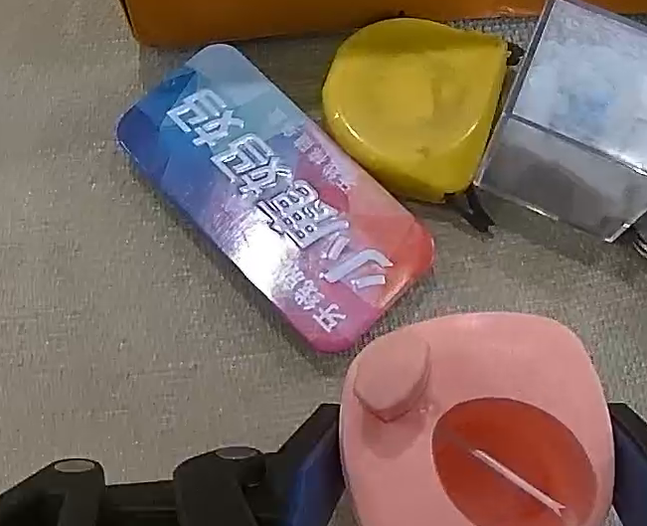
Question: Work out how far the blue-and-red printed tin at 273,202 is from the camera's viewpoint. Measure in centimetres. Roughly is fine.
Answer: 18 cm.

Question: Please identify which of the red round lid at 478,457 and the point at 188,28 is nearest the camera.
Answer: The red round lid at 478,457.

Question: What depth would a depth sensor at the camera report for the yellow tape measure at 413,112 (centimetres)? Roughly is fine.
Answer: 20 cm.

